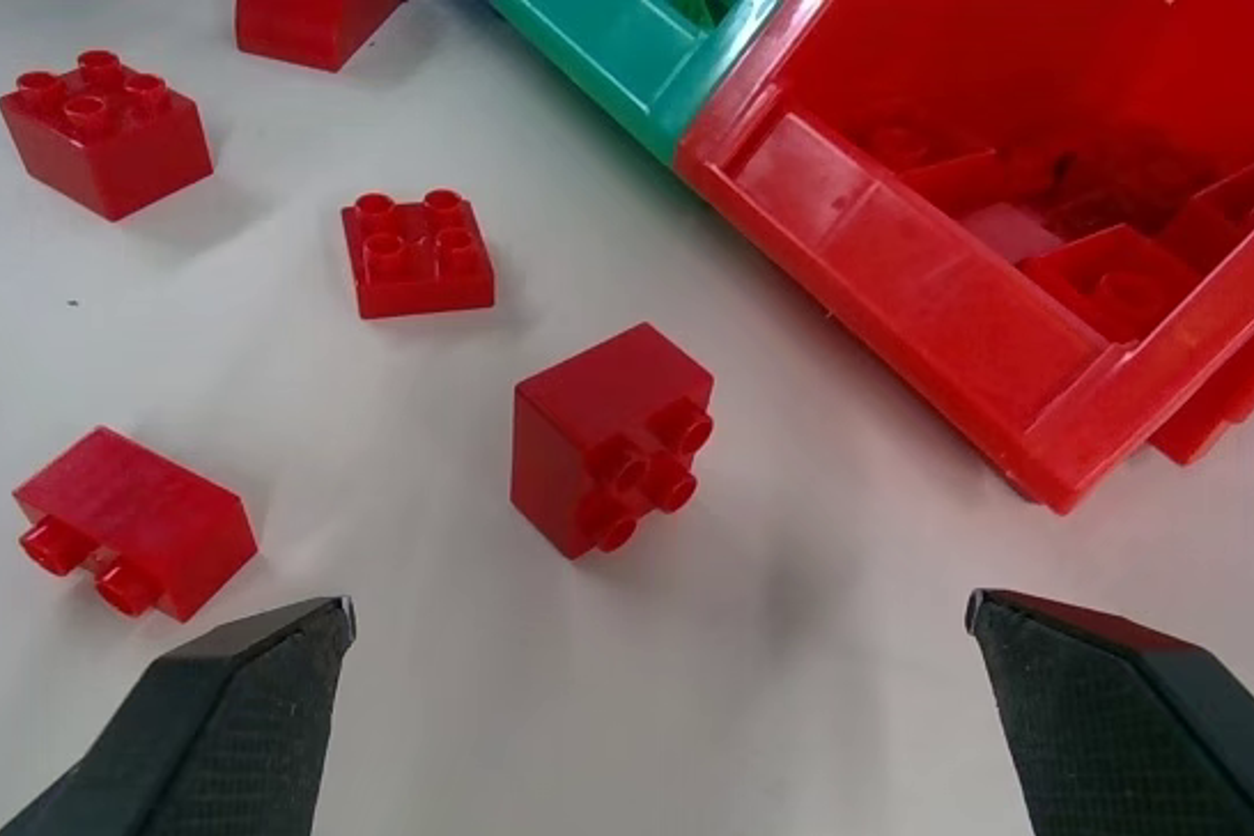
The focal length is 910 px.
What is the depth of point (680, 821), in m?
0.151
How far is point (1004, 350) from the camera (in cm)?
17.9
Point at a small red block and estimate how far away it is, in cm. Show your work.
Location: (419, 253)
Endpoints: (349, 258), (483, 245)
Size in pixels = √((483 − 349)² + (258 − 245)²) = 135 px
True size ≈ 3.2 cm
Depth = focal length × true size / size in pixels = 910 × 3.2 / 135 = 21.6 cm
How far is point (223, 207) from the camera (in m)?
0.241
